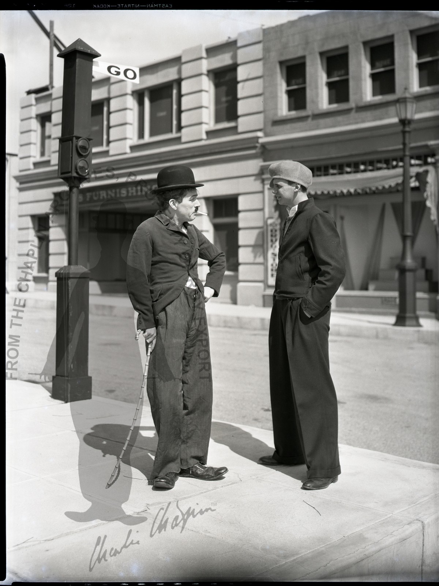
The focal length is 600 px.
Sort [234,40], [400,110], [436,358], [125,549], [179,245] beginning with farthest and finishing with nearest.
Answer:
[400,110]
[436,358]
[234,40]
[179,245]
[125,549]

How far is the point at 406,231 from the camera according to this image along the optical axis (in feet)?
42.1

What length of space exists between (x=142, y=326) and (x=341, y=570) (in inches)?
62.7

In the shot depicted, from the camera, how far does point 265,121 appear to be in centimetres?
1661

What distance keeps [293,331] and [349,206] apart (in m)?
13.3

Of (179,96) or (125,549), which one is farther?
(179,96)

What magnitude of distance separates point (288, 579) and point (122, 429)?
2.39 m

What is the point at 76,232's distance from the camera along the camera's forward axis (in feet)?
19.0

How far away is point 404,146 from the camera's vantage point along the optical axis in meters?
12.8

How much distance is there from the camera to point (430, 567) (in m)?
2.68

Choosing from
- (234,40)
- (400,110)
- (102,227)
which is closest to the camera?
(102,227)

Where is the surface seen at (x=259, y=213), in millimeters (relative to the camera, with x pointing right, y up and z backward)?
(1095, 2194, -16672)

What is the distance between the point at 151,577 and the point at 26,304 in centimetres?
401

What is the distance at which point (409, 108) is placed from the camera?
12.6 metres

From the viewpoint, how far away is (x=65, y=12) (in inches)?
106

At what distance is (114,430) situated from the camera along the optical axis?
4.52 metres

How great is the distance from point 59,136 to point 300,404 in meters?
3.19

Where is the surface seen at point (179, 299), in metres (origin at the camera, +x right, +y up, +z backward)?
(-0.23, -0.03, -3.47)

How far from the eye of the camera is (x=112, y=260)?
14.7 ft

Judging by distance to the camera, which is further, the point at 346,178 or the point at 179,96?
the point at 346,178

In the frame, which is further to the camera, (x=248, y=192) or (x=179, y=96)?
(x=248, y=192)

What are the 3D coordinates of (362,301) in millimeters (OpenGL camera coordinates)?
(3742, -234, -15797)

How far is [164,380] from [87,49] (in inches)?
80.5
